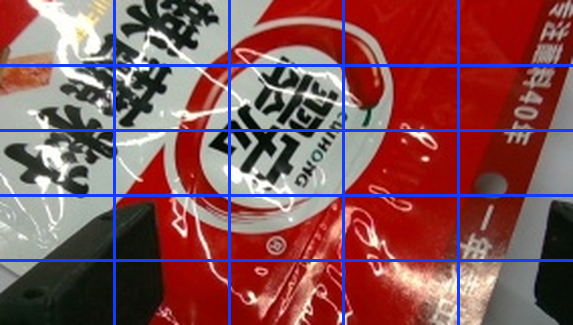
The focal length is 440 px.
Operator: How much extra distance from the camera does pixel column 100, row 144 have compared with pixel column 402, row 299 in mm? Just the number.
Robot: 35
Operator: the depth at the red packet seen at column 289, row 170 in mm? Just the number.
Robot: 130
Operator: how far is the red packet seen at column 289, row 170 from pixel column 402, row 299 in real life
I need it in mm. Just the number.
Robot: 49
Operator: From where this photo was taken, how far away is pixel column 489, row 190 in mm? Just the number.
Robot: 114
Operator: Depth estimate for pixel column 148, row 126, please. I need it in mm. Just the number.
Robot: 143
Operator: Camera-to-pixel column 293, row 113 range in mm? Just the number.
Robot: 142
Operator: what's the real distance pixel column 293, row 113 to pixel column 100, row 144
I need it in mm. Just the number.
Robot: 61
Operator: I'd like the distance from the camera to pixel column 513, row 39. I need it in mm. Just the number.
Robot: 137
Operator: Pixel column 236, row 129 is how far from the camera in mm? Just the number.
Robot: 140
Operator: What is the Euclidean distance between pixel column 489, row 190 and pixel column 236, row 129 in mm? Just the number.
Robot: 76
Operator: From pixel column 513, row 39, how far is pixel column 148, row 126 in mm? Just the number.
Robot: 119
